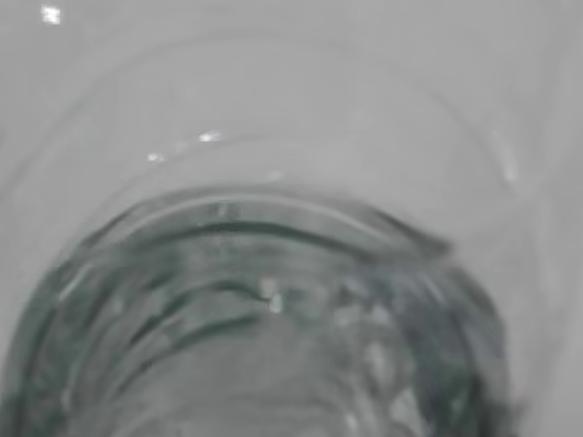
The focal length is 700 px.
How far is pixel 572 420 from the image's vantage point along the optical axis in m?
0.17

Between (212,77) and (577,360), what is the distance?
0.19 meters

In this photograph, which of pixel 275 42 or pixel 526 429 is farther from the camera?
pixel 275 42

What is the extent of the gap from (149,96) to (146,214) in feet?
0.27

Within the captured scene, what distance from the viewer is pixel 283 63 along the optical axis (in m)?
0.31

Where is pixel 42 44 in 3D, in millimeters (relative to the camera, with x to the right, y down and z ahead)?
(-123, -86, 340)

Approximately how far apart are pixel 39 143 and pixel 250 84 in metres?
0.09

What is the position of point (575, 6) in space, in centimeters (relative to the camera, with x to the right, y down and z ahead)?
(12.0, -9.0, 31.0)

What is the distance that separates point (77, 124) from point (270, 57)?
9.0 cm

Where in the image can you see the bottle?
(257, 332)

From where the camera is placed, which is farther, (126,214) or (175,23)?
(175,23)

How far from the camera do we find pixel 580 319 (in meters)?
0.19

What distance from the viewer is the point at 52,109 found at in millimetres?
298

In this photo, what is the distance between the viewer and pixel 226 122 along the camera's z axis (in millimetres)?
283

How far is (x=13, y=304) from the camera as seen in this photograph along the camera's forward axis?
0.21 meters

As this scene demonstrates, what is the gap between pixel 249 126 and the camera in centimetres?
28.0

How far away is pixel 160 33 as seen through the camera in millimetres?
339
